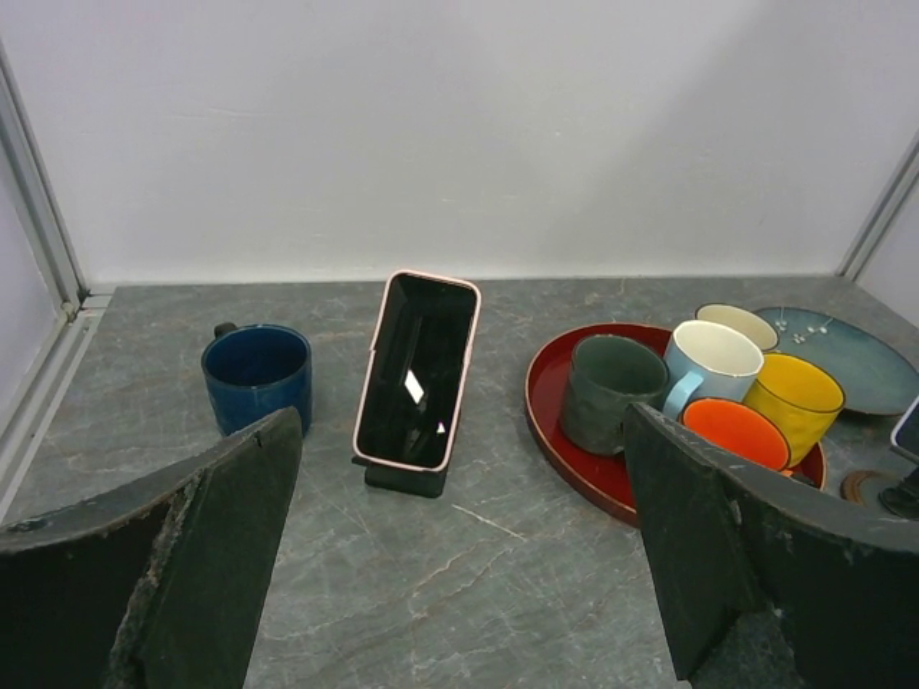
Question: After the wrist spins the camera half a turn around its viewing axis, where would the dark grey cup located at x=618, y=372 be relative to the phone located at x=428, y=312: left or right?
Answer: Left.

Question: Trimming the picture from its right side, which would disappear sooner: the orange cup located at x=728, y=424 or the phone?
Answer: The orange cup.

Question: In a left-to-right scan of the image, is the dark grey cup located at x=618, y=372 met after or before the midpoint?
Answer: After.

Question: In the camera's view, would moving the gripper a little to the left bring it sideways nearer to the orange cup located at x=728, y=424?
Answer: No.

